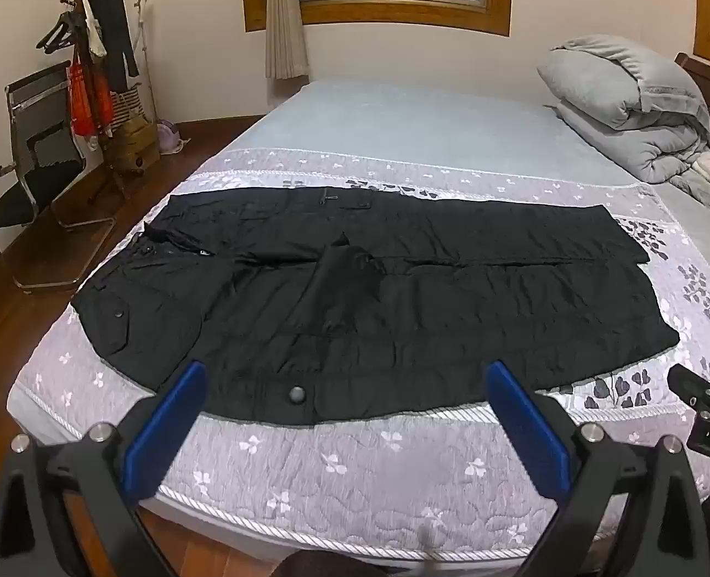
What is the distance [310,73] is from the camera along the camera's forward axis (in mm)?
1953

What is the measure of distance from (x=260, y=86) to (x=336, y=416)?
2.450 metres

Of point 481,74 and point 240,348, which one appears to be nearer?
point 240,348

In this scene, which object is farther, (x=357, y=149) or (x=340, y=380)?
(x=357, y=149)

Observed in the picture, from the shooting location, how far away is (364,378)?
0.377 meters

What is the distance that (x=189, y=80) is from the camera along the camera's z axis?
6.672ft

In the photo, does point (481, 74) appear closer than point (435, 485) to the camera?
No

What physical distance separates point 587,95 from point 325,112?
3.385 feet

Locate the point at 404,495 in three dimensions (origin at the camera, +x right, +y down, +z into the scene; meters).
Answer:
(0.049, 0.204, 0.287)

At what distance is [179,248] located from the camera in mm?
532

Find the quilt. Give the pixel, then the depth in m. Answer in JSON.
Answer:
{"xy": [345, 463], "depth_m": 0.313}

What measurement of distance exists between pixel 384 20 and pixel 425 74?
1.523ft

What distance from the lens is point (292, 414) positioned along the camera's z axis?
1.133 feet

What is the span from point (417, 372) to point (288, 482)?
7.51 inches

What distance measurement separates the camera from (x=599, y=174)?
81.5 centimetres

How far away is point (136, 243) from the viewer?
0.542 meters

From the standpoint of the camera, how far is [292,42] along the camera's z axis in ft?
5.535

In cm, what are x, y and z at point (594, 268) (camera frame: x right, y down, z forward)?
(43.7, -3.0, 50.5)
